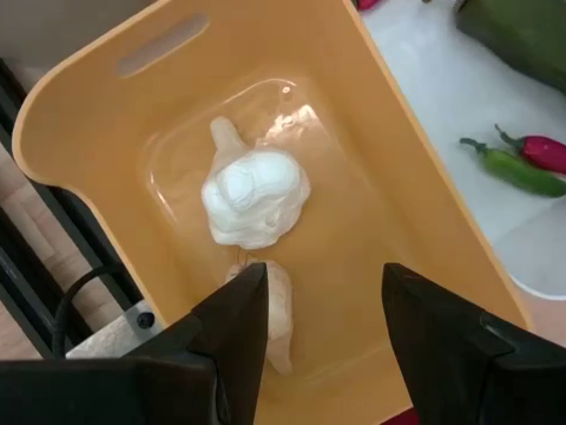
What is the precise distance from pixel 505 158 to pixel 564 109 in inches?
1.96

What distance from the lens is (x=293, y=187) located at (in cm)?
18.1

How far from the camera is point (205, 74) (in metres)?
0.200

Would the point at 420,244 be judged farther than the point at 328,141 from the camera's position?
No

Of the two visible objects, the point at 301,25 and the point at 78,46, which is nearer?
the point at 301,25

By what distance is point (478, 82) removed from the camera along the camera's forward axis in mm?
217

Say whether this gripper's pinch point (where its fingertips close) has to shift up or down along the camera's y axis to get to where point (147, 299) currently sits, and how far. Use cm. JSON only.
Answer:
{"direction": "down", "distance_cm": 2.1}

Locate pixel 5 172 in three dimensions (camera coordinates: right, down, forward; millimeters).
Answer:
(-169, -24, 234)

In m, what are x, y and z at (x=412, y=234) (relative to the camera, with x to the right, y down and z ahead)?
(0.071, 0.012, 0.208)

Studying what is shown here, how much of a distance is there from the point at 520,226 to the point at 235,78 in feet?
0.605

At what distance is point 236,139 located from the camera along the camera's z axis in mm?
217

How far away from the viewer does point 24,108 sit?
15.0cm

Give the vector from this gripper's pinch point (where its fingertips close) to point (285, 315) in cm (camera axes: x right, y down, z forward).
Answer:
(-1.1, 3.3, 8.8)

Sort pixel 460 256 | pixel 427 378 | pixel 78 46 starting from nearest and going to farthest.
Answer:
pixel 427 378, pixel 460 256, pixel 78 46

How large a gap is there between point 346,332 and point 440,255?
3.02 inches

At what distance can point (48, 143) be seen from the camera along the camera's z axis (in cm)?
16.2

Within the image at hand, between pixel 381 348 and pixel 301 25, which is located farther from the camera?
pixel 381 348

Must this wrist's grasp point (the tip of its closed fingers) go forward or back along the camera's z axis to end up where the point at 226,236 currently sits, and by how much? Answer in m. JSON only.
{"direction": "forward", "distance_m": 0.082}

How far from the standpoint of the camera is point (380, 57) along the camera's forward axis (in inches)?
5.76

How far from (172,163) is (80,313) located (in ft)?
0.361

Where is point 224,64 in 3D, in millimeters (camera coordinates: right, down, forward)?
(-30, -77, 199)

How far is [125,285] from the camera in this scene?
8.43 inches

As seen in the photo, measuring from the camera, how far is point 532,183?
0.210 metres

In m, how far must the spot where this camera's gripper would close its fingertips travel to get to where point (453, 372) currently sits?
0.046

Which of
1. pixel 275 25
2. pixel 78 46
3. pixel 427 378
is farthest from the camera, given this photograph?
pixel 78 46

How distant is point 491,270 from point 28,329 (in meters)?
0.243

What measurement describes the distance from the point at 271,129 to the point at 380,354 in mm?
145
